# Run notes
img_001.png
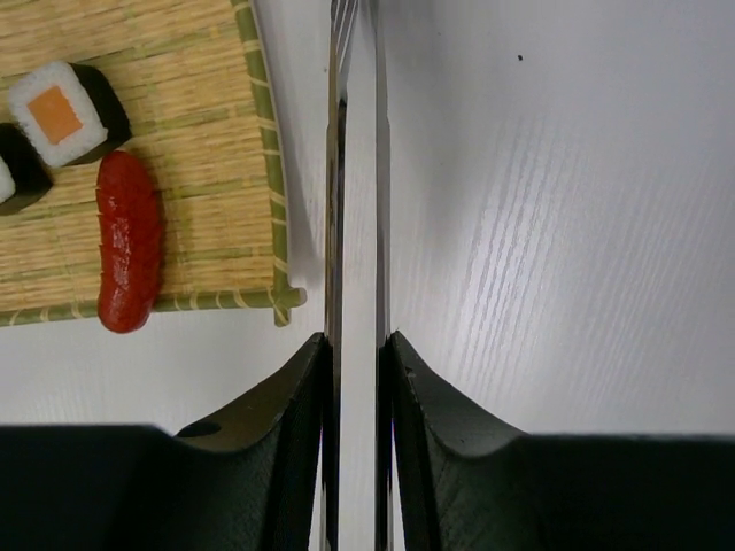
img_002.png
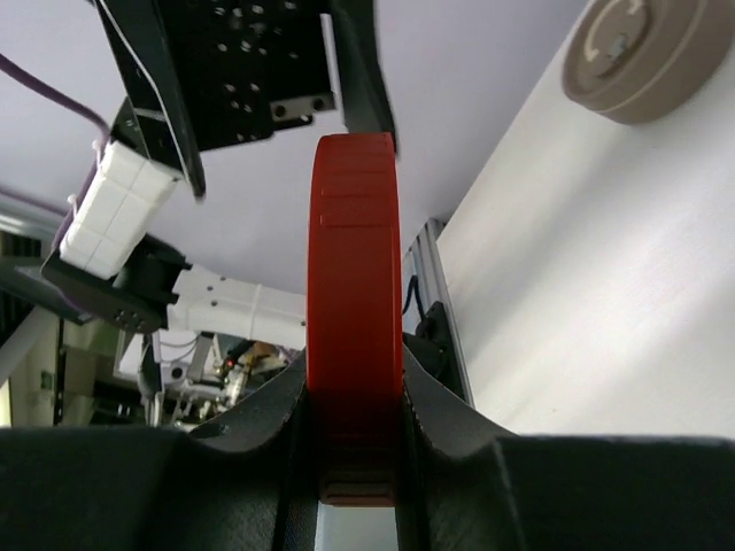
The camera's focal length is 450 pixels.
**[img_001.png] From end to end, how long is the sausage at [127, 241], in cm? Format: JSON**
{"value_cm": 9.2}

